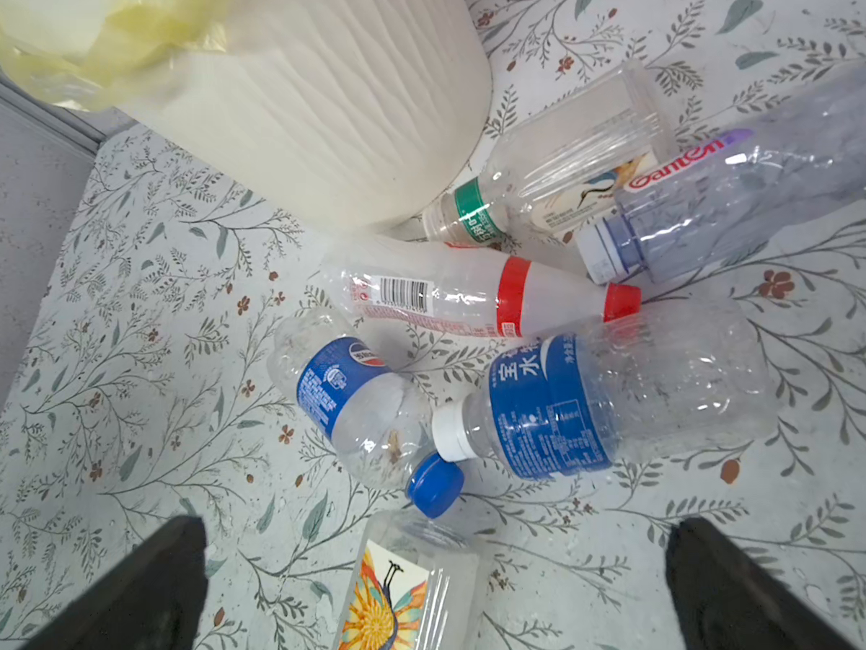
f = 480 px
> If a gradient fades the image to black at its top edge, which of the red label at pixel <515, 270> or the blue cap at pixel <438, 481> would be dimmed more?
The red label.
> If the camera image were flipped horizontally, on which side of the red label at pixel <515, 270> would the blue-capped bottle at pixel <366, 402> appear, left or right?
Right.
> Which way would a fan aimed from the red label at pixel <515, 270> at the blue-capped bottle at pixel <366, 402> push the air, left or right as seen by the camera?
Left.
